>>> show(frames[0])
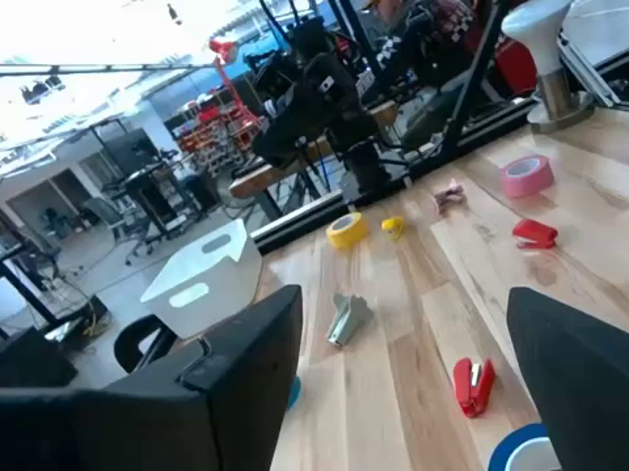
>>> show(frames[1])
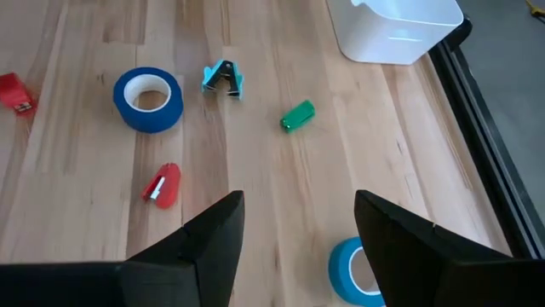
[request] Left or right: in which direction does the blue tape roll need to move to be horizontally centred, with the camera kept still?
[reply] right
